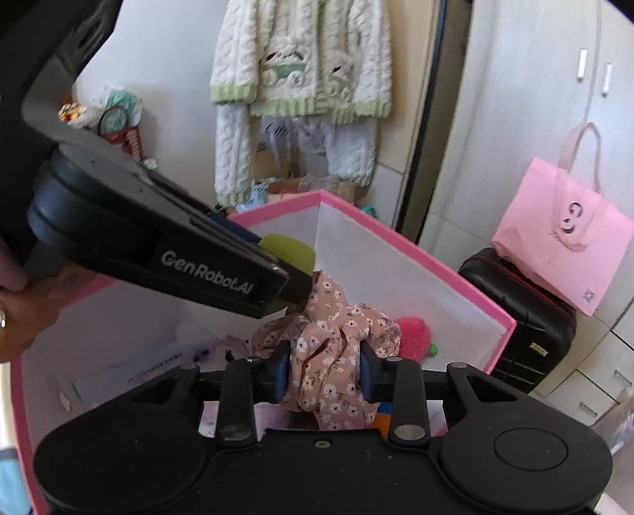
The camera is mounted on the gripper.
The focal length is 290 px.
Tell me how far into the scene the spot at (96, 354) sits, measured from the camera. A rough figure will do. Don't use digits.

Nineteen centimetres

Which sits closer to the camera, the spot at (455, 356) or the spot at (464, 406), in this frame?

The spot at (464, 406)

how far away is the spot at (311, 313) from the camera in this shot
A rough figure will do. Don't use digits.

Fourteen centimetres

